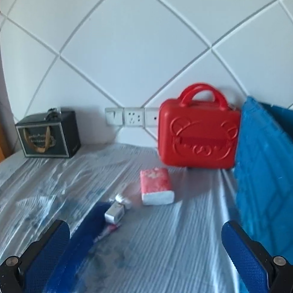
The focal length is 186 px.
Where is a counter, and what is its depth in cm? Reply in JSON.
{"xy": [149, 262], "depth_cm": 38.8}
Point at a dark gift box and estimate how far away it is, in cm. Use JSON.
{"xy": [48, 137], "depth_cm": 68.0}
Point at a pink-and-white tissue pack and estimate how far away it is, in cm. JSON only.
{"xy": [156, 186], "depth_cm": 52.4}
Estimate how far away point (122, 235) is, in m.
0.45
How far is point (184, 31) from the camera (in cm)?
52.2
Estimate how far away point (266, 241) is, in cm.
20.6
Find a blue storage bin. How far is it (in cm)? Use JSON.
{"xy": [284, 197], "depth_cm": 18.4}
